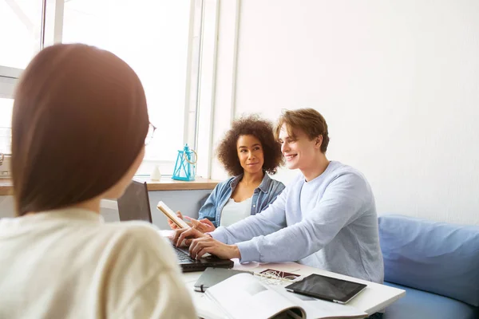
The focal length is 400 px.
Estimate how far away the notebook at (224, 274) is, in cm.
110.8
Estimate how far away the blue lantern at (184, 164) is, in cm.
297.5
